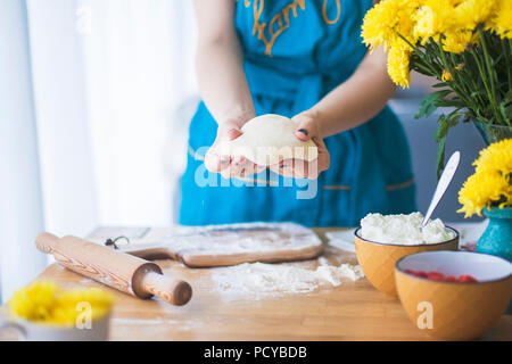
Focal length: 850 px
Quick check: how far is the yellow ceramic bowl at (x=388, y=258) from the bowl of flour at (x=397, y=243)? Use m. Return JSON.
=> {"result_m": 0.03}
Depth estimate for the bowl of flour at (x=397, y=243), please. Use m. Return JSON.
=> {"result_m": 1.26}
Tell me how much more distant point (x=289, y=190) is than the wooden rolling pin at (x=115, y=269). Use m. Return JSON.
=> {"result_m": 0.50}
